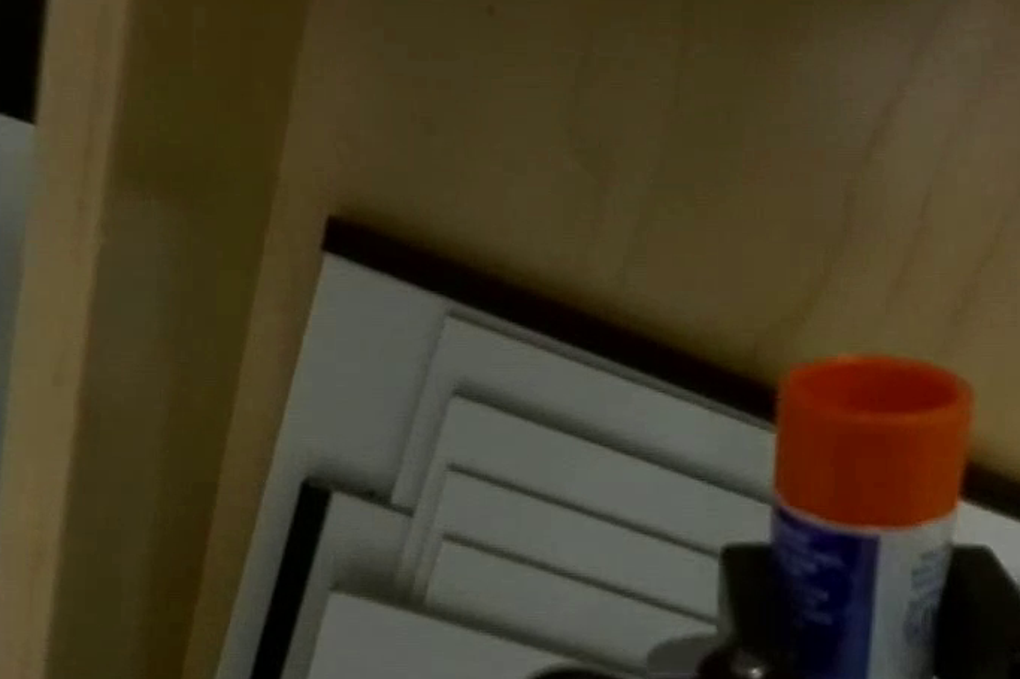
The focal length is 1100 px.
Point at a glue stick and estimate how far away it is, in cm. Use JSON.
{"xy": [874, 449], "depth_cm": 14.8}
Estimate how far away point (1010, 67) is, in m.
0.24
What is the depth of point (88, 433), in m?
0.20
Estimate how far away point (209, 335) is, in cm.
24.1
